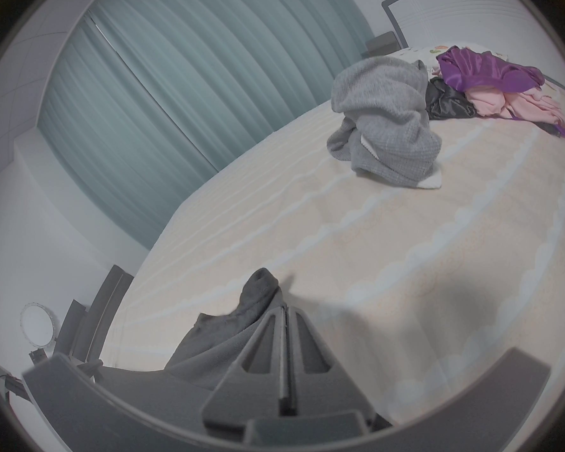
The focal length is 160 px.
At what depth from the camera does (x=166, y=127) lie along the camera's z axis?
3.479ft

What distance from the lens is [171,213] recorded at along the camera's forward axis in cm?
161.7

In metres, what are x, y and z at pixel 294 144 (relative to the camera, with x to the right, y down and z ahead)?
(0.037, -0.246, 0.463)

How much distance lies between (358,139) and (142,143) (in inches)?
69.39

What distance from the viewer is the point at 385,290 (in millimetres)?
104

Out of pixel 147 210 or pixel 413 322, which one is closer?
pixel 413 322

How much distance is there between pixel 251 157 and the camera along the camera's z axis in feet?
2.350

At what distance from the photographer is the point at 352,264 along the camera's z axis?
0.133 m

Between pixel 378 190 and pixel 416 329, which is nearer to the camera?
pixel 416 329

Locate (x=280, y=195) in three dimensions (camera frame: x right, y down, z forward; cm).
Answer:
(-0.4, -5.4, 29.0)

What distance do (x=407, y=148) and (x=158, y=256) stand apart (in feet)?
2.558

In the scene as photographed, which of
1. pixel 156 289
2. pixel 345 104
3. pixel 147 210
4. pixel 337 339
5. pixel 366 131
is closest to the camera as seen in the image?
pixel 337 339

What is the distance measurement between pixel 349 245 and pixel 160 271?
52.7 cm

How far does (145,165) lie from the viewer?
1238mm

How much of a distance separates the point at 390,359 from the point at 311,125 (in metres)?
0.639

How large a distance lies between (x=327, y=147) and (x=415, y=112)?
7.41 inches

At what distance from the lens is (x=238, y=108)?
3.422 feet

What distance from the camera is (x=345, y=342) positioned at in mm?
97

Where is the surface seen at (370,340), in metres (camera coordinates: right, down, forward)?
(0.059, 0.077, 0.088)

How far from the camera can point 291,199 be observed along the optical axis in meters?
0.260

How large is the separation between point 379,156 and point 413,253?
0.347 ft

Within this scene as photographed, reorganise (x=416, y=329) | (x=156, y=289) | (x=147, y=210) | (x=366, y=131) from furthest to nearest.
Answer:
(x=147, y=210)
(x=156, y=289)
(x=366, y=131)
(x=416, y=329)

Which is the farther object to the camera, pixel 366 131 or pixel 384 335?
pixel 366 131
